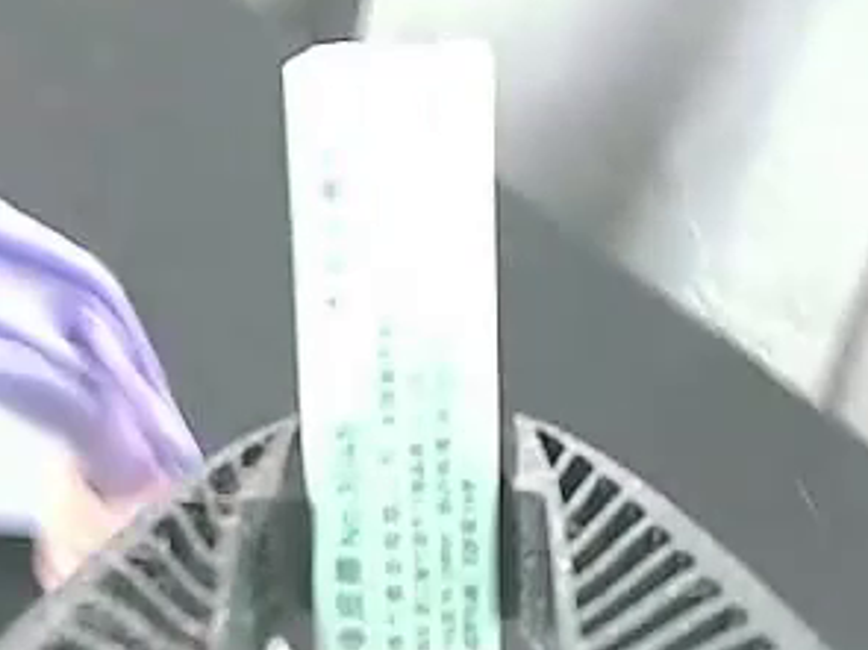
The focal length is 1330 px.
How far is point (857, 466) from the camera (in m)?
0.45
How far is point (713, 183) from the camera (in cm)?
72.2
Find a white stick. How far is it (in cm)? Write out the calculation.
Location: (398, 416)
Endpoints: (300, 401), (500, 396)
Apparent size = √((500 - 300)² + (401 - 396)²) = 200 px
True size ≈ 1.9 cm
Distance = focal length × true size / apparent size = 1330 × 1.9 / 200 = 12.6 cm
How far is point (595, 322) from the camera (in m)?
0.47
